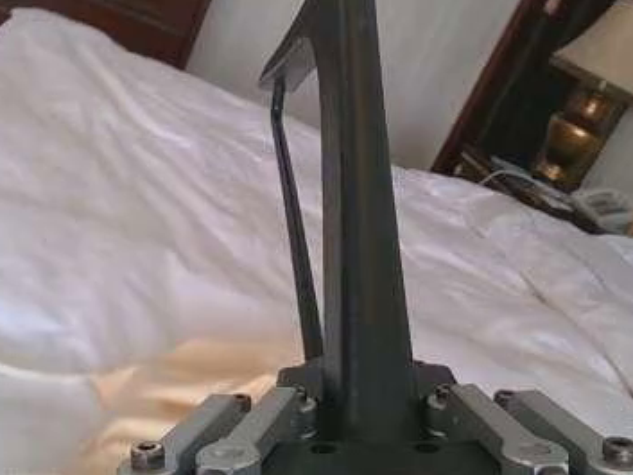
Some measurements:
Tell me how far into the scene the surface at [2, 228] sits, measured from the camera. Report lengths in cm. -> The depth is 69.4 centimeters.
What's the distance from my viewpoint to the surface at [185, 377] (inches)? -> That's 24.2 inches.
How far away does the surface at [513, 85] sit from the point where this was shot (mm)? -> Estimated at 3824 millimeters.
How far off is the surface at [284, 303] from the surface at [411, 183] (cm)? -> They're about 102.8 centimeters apart.
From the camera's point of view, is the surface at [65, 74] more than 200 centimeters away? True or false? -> False.
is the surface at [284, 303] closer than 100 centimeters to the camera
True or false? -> True.
